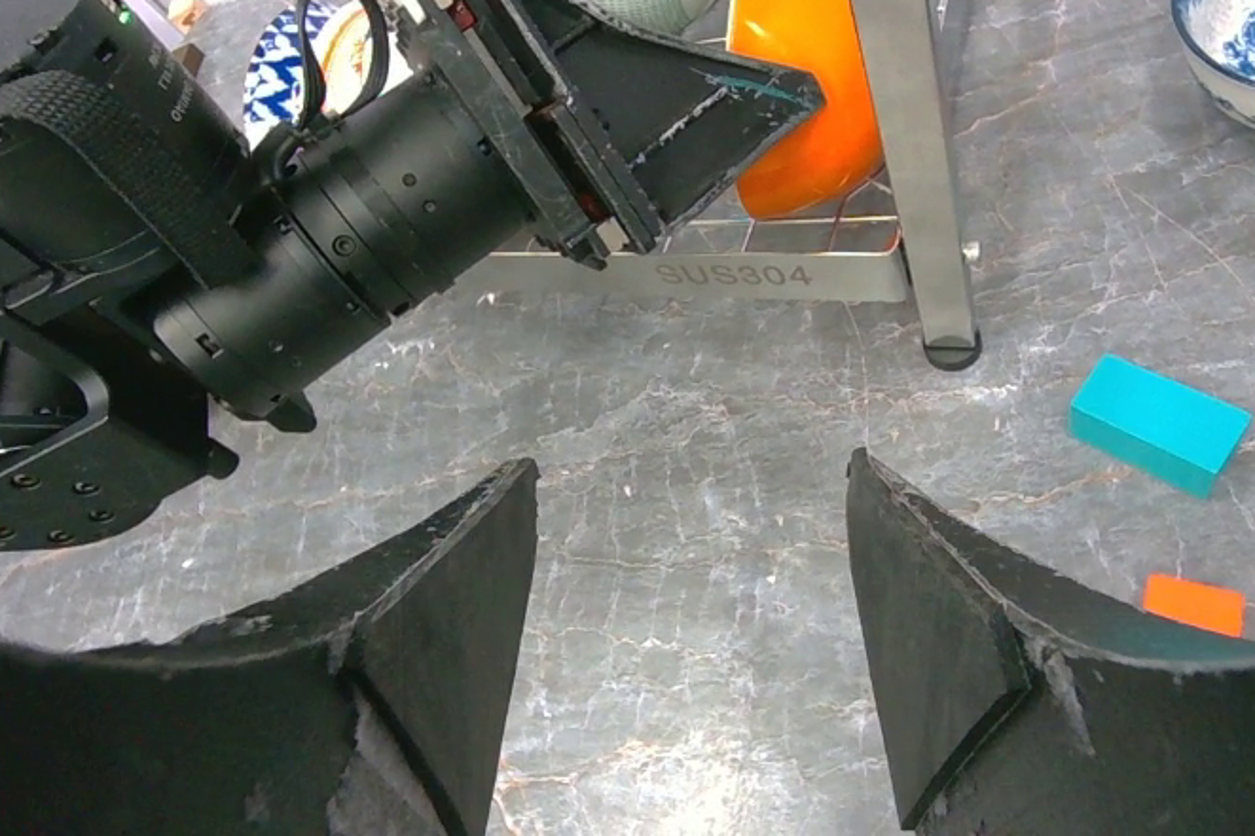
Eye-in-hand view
Tell me if the teal block would slide into a 6.4 cm opening without touching the sides.
A) No
B) Yes

B) Yes

Estimate depth: the teal block.
A) 27.1 cm
B) 47.4 cm
C) 15.5 cm
D) 8.9 cm

A) 27.1 cm

How far from the camera would you say the orange bowl is?
A) 27.2 cm
B) 52.2 cm
C) 100.4 cm

A) 27.2 cm

